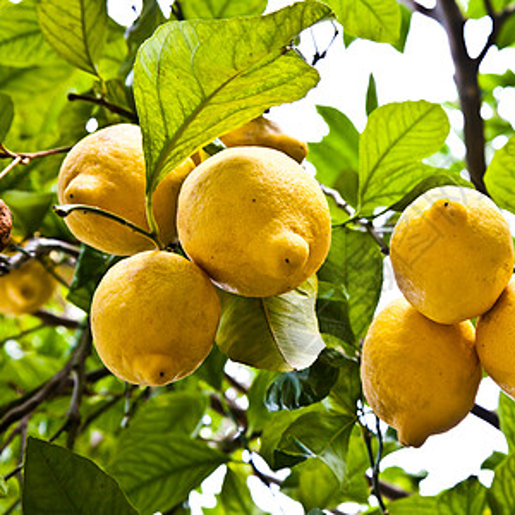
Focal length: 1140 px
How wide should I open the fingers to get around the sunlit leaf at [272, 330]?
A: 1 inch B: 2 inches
B
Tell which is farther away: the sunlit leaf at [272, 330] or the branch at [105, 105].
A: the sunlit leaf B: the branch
B
